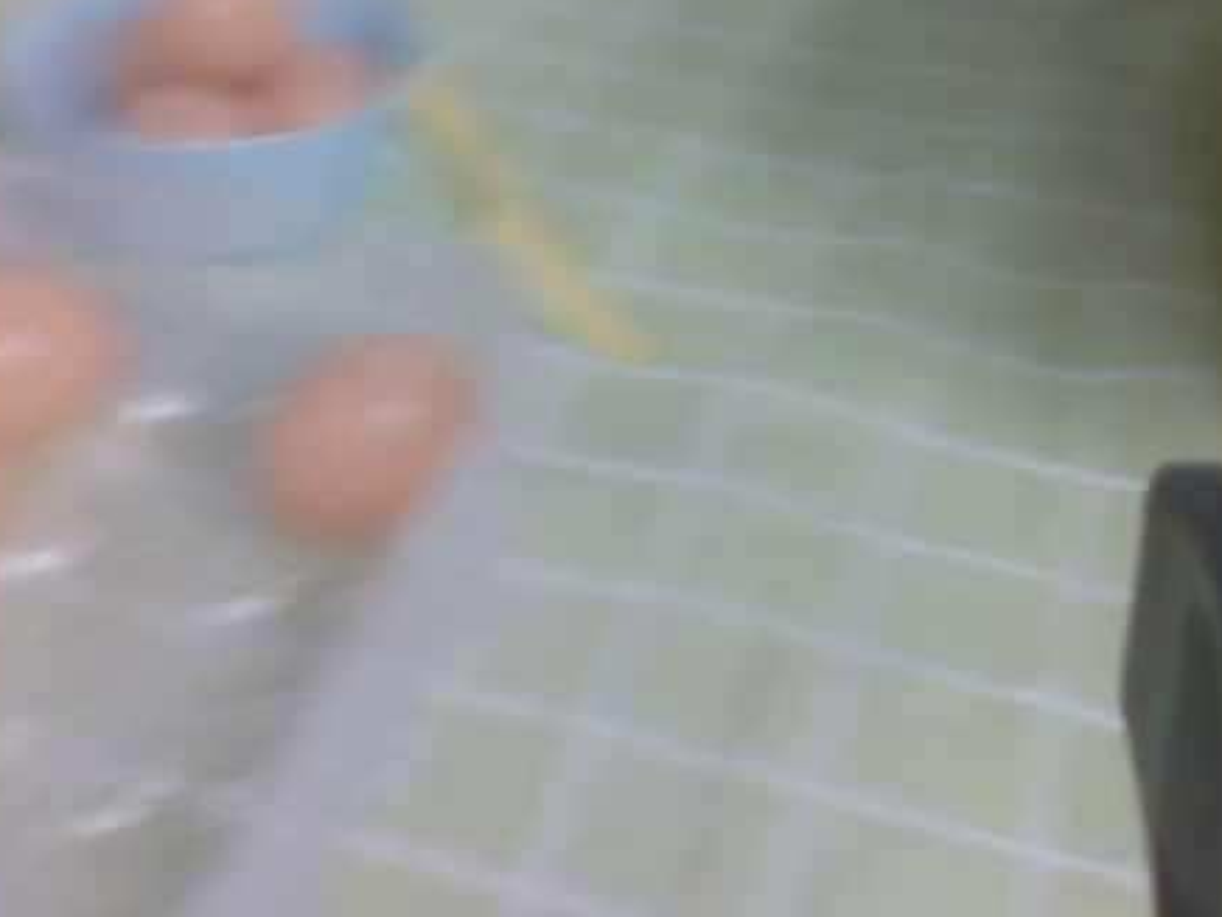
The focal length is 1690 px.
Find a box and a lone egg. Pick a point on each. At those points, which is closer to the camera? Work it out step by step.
Box: at (77, 752), depth ≈ 34.6 cm
Lone egg: at (360, 427), depth ≈ 38.7 cm
Depths: 34.6 < 38.7
Closer: box
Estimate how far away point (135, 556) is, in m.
0.39
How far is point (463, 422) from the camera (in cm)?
38.8
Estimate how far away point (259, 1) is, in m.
0.50
